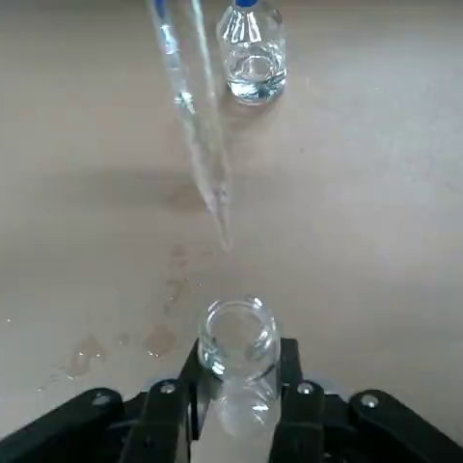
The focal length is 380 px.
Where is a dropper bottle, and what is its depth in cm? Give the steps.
Location: (252, 55)
Edges: (222, 55), (285, 48)
Span in pixels = sqrt((285 - 222)^2 + (55 - 48)^2) = 63 px
Real span: about 5.6 cm
Distance = focal length * real span / span in pixels = 380 * 5.6 / 63 = 33.8 cm
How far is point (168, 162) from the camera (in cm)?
33.6
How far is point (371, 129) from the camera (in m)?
0.331
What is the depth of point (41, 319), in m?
0.287
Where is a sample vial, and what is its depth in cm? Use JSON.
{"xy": [239, 339], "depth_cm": 13.5}
